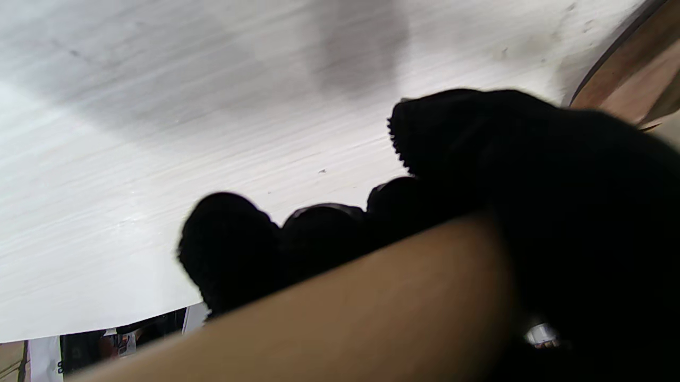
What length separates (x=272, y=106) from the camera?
0.399 ft

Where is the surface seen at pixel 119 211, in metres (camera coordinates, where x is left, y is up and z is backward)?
(0.131, -0.013, -0.166)

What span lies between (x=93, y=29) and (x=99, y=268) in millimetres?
235

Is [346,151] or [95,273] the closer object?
[346,151]

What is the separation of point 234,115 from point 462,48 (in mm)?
99

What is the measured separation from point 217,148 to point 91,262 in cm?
17.5

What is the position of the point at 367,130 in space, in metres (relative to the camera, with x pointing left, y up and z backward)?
(-0.011, 0.031, -0.157)

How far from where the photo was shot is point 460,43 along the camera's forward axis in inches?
4.63

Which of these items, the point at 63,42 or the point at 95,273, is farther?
the point at 95,273

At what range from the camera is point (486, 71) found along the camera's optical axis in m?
0.137

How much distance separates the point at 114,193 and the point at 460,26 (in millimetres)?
181

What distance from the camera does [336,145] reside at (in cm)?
16.2

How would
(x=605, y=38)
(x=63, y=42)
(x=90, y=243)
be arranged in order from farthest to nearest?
(x=90, y=243), (x=605, y=38), (x=63, y=42)

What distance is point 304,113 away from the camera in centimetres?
13.0

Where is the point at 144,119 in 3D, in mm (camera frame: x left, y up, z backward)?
(77, 26, -109)

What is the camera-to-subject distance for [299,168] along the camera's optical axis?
17.5 cm

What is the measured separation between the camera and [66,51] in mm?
79

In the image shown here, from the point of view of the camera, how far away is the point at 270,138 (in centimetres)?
14.1

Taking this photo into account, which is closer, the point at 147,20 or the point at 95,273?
the point at 147,20

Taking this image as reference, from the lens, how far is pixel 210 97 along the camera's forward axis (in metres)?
0.108

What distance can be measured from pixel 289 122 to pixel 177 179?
0.070 metres

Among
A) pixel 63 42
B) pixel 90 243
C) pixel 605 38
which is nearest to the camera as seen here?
pixel 63 42

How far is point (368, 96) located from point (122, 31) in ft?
0.292
